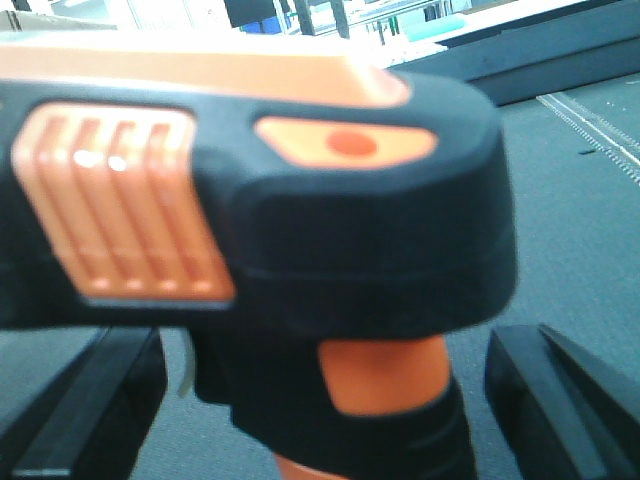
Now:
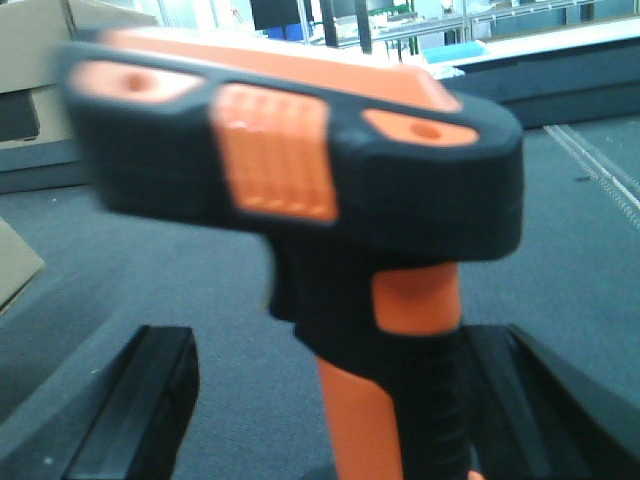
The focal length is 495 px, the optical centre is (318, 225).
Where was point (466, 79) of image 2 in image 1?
[449, 54]
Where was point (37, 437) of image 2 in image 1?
on the gripper
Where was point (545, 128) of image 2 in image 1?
[538, 98]
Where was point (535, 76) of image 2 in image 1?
[522, 43]
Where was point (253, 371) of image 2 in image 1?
[229, 428]
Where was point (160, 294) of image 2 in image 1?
hidden
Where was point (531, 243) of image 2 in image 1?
[538, 234]
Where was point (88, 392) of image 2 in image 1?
on the gripper
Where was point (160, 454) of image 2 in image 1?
on the gripper
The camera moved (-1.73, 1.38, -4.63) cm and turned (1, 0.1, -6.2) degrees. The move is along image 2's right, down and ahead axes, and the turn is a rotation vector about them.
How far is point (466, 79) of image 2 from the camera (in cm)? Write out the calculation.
Same point in image 1: (449, 54)
Lens distortion: small
Without the rotation = (449, 54) rotated by (-1, -0.1, 6.2) degrees = (464, 79)
Shift in x = 464 − 466 = -2 px, too small to triangulate
Depth by eye ≈ 68.0 cm
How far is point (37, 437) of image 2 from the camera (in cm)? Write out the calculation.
Same point in image 1: it moves with the camera, so can't triangulate
Depth by eye ≈ 7.5 cm
